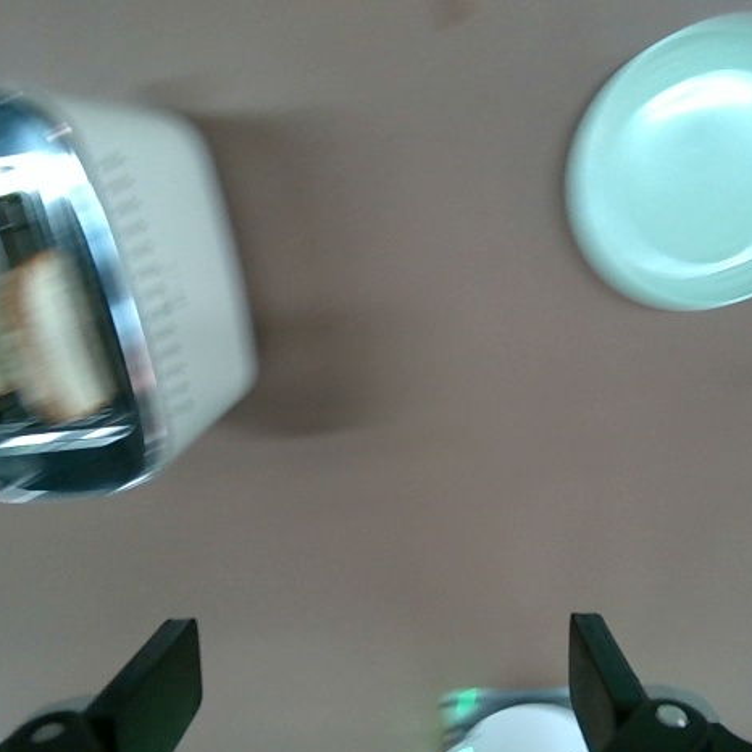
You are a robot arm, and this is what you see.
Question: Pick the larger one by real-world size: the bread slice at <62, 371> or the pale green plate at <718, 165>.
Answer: the pale green plate

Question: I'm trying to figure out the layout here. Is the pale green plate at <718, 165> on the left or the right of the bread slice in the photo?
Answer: right

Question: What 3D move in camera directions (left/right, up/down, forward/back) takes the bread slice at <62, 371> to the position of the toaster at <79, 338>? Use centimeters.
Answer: right 0.5 cm, up 2.0 cm, forward 0.9 cm

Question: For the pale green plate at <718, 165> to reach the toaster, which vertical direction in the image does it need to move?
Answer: down

